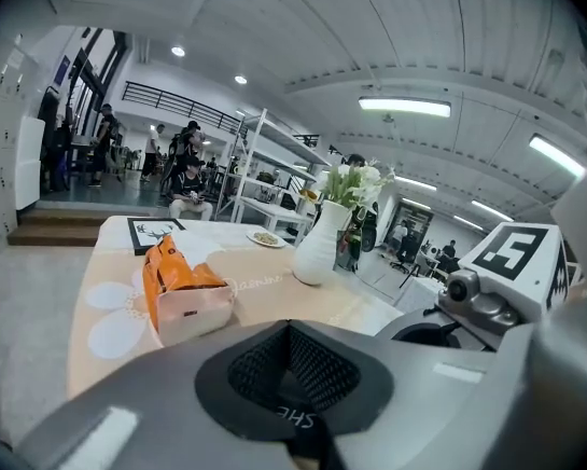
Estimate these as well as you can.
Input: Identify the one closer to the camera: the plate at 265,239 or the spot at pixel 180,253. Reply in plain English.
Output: Between the plate at 265,239 and the spot at pixel 180,253, the one that comes first in depth is the spot at pixel 180,253.
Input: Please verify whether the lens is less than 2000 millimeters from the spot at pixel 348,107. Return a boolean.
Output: False
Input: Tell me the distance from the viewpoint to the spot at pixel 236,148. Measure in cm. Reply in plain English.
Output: Measured from the camera, the spot at pixel 236,148 is 233.6 centimeters away.
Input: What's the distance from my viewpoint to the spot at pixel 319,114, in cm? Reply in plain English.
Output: The spot at pixel 319,114 appears at a camera distance of 300.6 centimeters.
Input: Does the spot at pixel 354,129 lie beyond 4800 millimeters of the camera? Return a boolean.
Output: False
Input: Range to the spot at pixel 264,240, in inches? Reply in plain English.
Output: The spot at pixel 264,240 sits 22.2 inches from the camera.
